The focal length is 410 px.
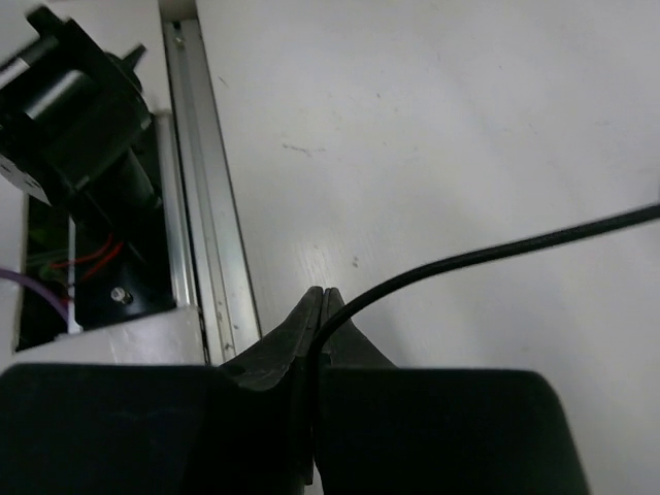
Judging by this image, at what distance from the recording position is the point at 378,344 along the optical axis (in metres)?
0.295

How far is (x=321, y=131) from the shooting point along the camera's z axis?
1.268 ft

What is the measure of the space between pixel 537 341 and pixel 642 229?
0.503ft

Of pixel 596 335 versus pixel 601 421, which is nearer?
pixel 601 421

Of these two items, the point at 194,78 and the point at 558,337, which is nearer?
the point at 558,337

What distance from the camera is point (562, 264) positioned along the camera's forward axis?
33.0 centimetres

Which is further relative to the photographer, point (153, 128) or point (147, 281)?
point (153, 128)

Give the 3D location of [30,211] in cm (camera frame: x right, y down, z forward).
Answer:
(-25.8, -2.7, 33.5)

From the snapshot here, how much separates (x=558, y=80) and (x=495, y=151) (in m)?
0.133

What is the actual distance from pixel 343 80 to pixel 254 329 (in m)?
0.271

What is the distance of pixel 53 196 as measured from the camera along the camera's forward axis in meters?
0.232

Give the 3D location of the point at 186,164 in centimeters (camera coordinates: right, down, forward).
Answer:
(-14.3, -7.5, 37.7)

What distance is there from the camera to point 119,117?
236 millimetres

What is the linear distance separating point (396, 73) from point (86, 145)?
12.29 inches

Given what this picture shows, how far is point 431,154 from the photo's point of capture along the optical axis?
378mm

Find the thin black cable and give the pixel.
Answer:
[495,248]

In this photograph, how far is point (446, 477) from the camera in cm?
2.8

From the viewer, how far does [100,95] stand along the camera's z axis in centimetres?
22.7
